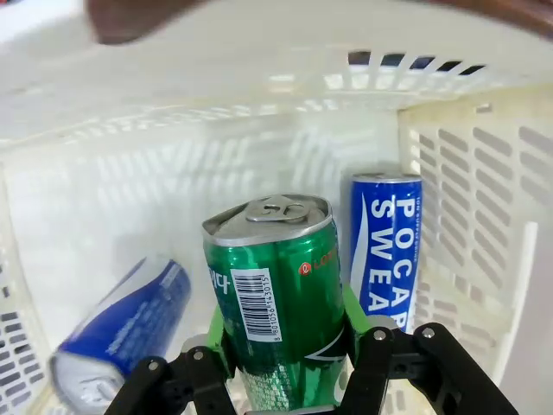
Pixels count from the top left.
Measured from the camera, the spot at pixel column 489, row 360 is 14 cm away.
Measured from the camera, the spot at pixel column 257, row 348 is 11 cm away.
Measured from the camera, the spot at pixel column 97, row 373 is 11 cm away.
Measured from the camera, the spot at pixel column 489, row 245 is 14 cm away.
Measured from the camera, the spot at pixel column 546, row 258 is 10 cm away.
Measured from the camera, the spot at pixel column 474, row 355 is 15 cm away.
